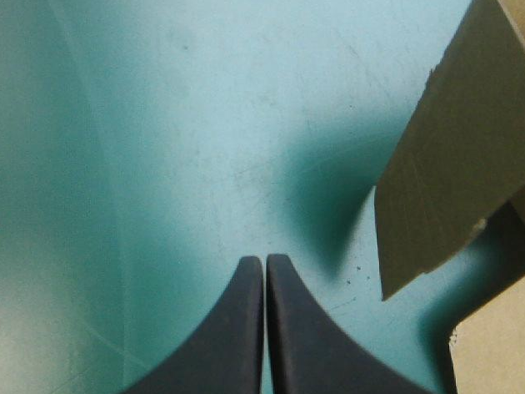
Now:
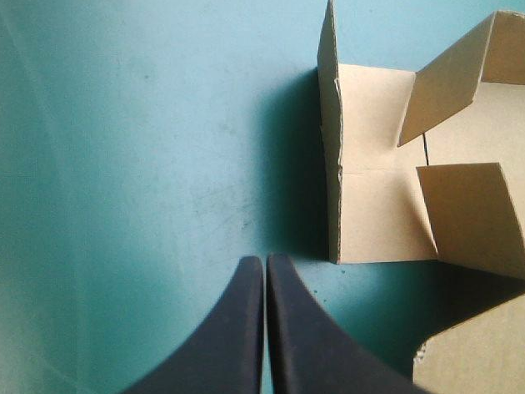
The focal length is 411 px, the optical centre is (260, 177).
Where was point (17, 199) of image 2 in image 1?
[62, 171]
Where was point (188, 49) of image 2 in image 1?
[228, 17]
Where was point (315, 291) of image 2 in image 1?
[358, 268]
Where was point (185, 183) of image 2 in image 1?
[226, 156]
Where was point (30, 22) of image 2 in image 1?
out of view
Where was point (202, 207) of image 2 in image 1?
[242, 181]
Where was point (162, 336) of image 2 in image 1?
[205, 309]
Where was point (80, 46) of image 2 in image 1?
[119, 16]
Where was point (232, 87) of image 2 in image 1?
[273, 56]
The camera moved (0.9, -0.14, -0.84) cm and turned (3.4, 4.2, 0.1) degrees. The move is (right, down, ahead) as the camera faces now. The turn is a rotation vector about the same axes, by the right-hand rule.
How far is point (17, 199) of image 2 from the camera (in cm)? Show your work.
Match in image 1: (62, 171)
Lens distortion: small
Corrected for the turn = (62, 171) rotated by (-3.4, -4.2, -0.1) degrees = (23, 196)
Parallax in x = 23 - 17 = 6 px, too small to triangulate
Depth by eye: about 27.8 cm
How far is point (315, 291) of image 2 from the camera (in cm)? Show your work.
Match in image 1: (358, 268)
Lens distortion: small
Corrected for the turn = (358, 268) rotated by (-3.4, -4.2, -0.1) degrees = (328, 292)
Parallax in x = 328 - 315 = 13 px
Pixels from centre = 328 - 260 = 68 px
Depth = (focal length * move right - pixels from centre * move ahead) / parallax = (411 * 0.9 - 68 * (-0.84)) / 13 = (369.9 - (-57.12)) / 13 = 427.02 / 13 = 32.8 cm
